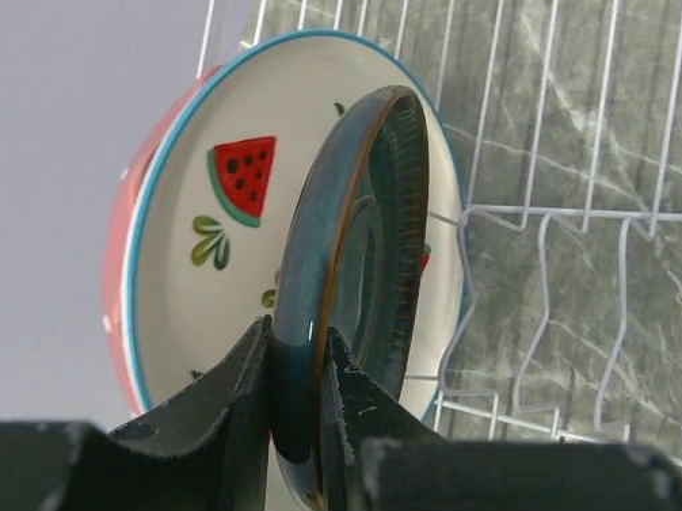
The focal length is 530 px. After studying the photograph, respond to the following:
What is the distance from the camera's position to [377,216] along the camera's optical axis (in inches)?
8.20

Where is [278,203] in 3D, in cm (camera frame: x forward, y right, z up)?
(21.2, -2.5, 2.0)

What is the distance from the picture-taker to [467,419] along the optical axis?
0.30 metres

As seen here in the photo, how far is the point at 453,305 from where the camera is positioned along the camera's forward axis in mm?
299

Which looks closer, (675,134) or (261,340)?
(261,340)

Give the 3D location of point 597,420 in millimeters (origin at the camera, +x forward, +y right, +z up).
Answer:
(274, 132, -85)

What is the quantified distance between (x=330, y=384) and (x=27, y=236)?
300 millimetres

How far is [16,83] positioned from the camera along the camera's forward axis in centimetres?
30.2

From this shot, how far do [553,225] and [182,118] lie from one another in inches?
8.51

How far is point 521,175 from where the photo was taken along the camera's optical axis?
1.019ft

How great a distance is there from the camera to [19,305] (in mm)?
330

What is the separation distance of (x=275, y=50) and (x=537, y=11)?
20.2 cm

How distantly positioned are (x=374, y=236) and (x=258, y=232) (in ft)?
0.15

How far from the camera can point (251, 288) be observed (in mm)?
205

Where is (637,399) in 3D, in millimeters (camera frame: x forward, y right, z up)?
(267, 149, -72)

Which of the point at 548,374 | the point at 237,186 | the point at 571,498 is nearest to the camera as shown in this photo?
the point at 571,498

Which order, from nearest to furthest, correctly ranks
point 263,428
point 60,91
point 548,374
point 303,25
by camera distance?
point 263,428 → point 548,374 → point 60,91 → point 303,25

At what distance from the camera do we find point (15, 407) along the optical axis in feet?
1.12

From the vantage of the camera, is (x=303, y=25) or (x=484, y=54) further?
(x=303, y=25)

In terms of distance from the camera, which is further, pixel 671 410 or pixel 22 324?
pixel 22 324

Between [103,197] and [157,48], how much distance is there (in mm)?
113

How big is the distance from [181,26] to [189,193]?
26.4 centimetres

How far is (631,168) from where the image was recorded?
284 mm
